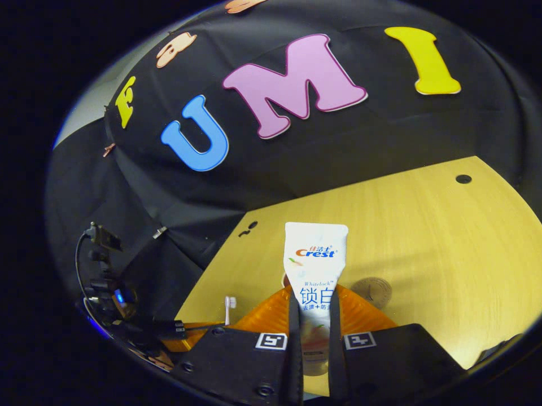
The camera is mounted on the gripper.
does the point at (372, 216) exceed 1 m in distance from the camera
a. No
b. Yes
a
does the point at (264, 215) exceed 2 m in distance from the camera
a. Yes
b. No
b
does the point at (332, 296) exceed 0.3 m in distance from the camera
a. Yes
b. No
b
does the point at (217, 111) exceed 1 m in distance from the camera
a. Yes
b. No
b
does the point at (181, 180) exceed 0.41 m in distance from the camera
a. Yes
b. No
a
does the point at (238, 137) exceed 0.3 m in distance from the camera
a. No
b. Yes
b
